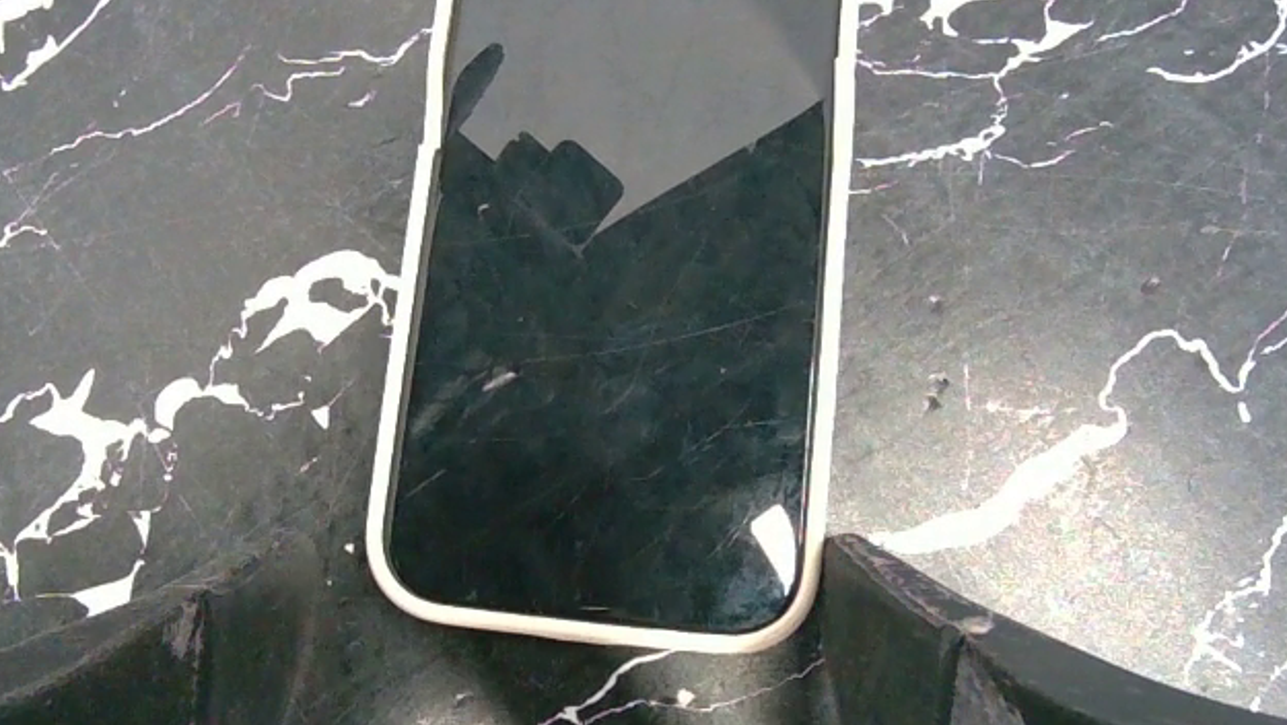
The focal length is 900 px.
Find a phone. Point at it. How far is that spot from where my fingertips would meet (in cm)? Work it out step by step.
Where the fingertips would meet: at (559, 551), depth ≈ 14.9 cm
Phone: at (608, 404), depth ≈ 16.1 cm
Forward = object depth - fingertip depth = 16.1 - 14.9 = 1.2 cm
Right of the fingertips ≈ 0.8 cm
Down from the fingertips ≈ -2.5 cm
Distance = √(forward² + right² + down²) = √(1.2² + 0.8² + (-2.5)²) = 2.9 cm
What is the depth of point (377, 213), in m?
0.17
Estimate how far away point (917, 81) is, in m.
0.17
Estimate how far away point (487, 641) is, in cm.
15.8
